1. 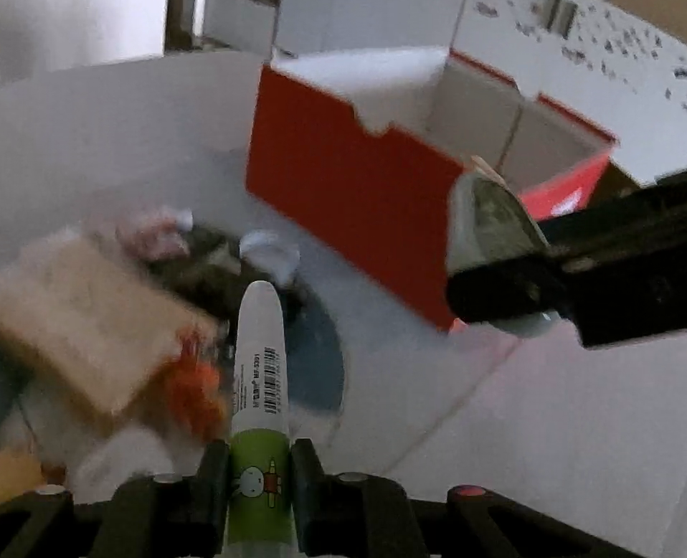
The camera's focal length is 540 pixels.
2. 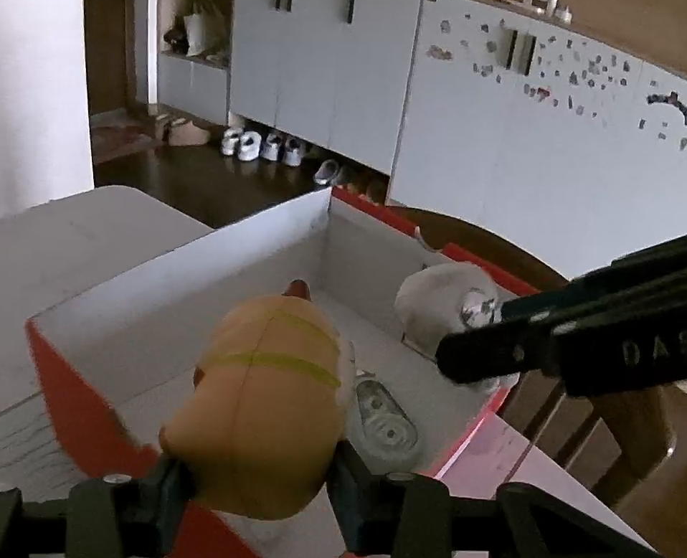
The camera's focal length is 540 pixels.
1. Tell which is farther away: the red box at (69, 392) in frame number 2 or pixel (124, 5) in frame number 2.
pixel (124, 5) in frame number 2
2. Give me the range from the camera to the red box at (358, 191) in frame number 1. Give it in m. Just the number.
0.359
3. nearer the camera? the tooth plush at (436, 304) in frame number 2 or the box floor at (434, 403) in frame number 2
tooth plush
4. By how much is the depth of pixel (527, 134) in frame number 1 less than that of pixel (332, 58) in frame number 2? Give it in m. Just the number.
1.614
